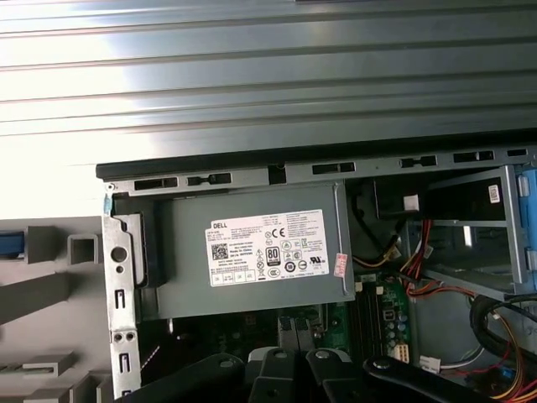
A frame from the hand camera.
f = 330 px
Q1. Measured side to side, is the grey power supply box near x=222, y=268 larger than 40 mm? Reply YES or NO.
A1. YES

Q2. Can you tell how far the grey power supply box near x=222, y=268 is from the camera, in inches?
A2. 8.5 in

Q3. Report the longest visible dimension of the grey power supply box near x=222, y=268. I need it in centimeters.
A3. 12.1 cm

